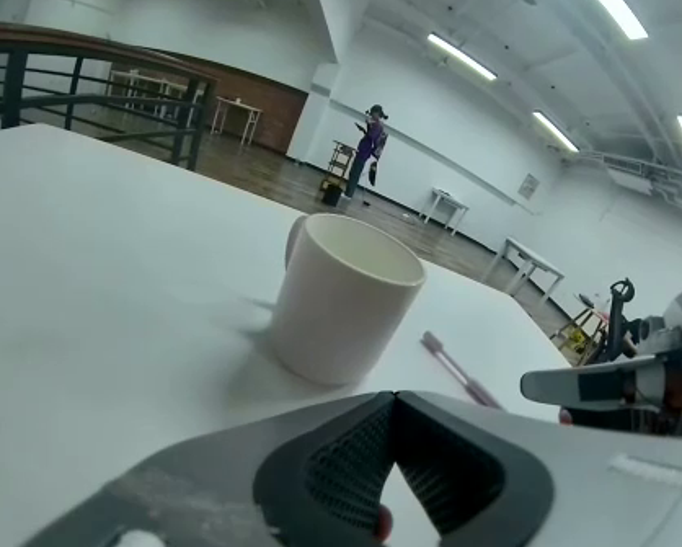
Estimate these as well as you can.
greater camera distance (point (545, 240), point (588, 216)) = point (545, 240)
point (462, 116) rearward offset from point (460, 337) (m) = 3.79
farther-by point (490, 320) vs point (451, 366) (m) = 0.13
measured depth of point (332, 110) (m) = 4.40
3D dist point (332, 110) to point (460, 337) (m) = 5.31
